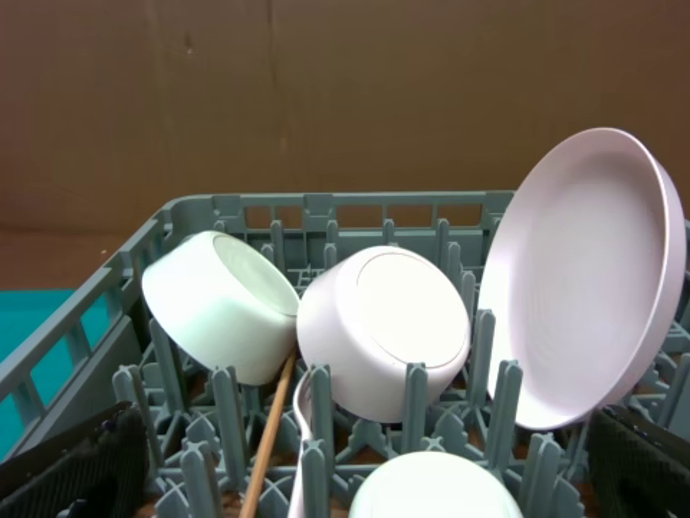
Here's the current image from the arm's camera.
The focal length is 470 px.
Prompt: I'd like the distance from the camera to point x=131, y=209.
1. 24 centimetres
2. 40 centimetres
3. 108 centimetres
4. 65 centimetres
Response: 4. 65 centimetres

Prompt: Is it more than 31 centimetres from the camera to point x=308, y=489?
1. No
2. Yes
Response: 1. No

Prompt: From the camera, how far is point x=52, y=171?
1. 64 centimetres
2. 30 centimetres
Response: 1. 64 centimetres

